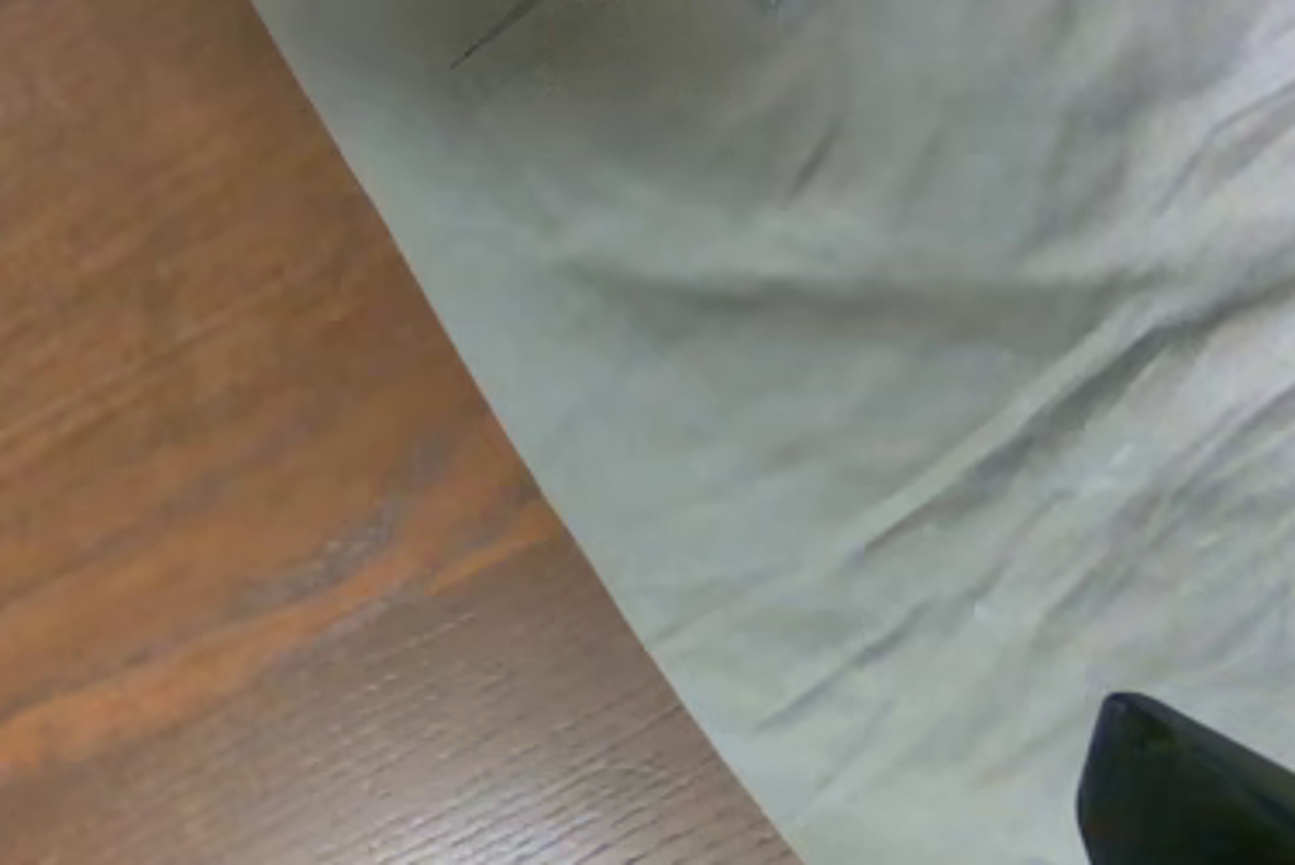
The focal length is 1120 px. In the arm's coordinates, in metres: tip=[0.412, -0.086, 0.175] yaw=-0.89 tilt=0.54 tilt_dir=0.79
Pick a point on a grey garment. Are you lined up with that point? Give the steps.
Grey garment: pixel (990, 132)
Going straight down, the gripper lands at: (573, 605)
Offset right in the image ≈ 0.095 m
Offset up in the image ≈ 0.109 m
Image right, in the arm's axes = (cos(yaw), sin(yaw)) = (cos(-0.89), sin(-0.89)) = (0.629, -0.777)
Image up, in the arm's axes = (-sin(yaw), cos(yaw)) = (0.777, 0.629)
Move = offset right × image right + offset up × image up = 0.095 × (0.629, -0.777) + 0.109 × (0.777, 0.629) = (0.144, -0.005) m
New position = tip + move = (0.412, -0.086) + (0.144, -0.005) = (0.556, -0.091) m
Distance to move = √(0.144² + (-0.005)²) = 0.144 m
Lined up (within 0.02 m)? 0.144 ≥ 0.02, so no
